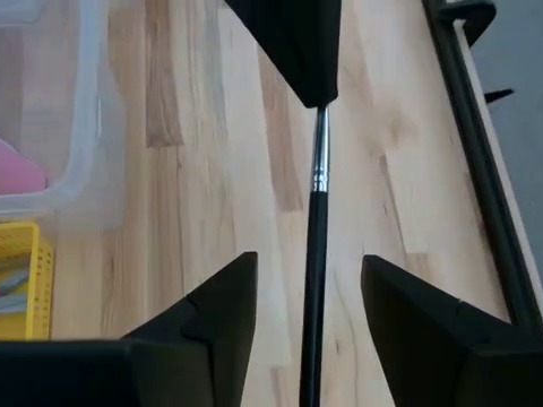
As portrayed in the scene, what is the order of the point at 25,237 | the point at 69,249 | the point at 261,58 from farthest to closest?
1. the point at 261,58
2. the point at 69,249
3. the point at 25,237

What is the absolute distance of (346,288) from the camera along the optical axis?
0.369 metres

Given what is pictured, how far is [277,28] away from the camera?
124mm

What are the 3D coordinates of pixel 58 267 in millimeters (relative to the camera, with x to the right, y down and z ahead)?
(-206, 62, 356)

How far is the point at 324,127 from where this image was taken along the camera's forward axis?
5.29 inches

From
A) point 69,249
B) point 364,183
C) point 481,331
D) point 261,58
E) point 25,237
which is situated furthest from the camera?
point 261,58

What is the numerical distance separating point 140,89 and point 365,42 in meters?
0.280

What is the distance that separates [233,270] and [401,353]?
4.2cm

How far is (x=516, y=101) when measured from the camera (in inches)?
58.52

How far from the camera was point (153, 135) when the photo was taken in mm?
403

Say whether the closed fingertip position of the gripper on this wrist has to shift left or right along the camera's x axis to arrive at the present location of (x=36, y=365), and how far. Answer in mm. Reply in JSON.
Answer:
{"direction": "left", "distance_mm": 34}

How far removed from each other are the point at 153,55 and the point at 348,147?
252 mm

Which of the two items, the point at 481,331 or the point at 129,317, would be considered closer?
the point at 481,331

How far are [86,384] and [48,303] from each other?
360mm

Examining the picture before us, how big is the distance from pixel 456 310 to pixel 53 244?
15.10 inches

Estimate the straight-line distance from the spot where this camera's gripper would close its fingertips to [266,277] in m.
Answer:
0.265

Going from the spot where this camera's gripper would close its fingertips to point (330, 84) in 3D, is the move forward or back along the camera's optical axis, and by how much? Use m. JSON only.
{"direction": "forward", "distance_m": 0.023}

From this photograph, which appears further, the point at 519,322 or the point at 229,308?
the point at 519,322

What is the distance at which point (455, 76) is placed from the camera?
44.1cm

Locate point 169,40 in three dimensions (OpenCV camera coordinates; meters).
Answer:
(-0.122, -0.195, 0.440)

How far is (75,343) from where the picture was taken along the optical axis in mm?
36

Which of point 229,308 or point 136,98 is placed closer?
point 229,308

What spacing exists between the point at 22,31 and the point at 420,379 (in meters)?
0.534

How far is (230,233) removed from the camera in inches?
14.86

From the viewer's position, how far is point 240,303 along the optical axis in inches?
3.11

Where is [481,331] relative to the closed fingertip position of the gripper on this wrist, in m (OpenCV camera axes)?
(0.023, 0.002, -0.049)

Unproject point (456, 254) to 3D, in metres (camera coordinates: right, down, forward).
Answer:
(0.197, 0.055, 0.387)
